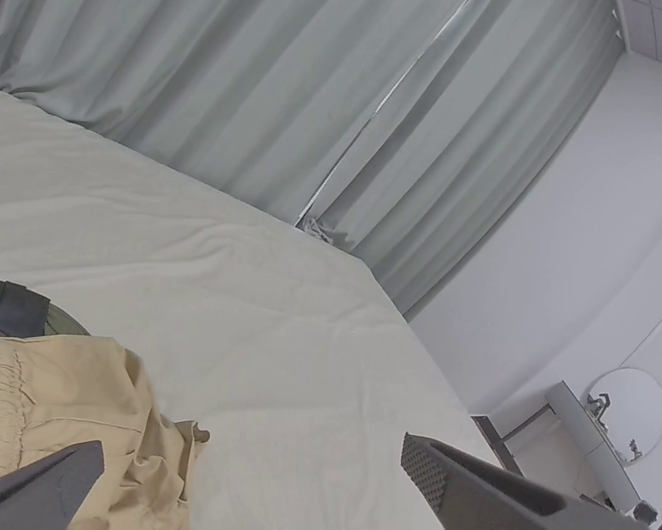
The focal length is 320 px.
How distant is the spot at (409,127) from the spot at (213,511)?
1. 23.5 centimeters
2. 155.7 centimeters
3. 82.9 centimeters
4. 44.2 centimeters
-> 2
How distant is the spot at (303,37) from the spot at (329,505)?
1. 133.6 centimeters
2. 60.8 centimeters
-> 1
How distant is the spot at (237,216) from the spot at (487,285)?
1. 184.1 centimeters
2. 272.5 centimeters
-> 1
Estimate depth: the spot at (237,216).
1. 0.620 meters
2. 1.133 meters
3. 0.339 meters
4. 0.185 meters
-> 2
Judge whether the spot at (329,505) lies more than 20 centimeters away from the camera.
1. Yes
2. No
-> 1
